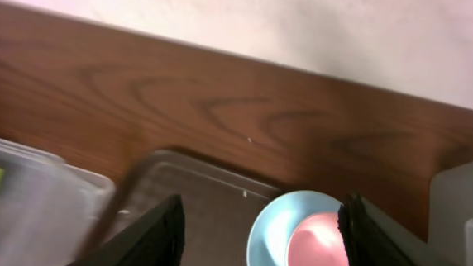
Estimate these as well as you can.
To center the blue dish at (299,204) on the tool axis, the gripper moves 4 cm to the right and 13 cm down.
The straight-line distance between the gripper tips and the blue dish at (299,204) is 20 cm.
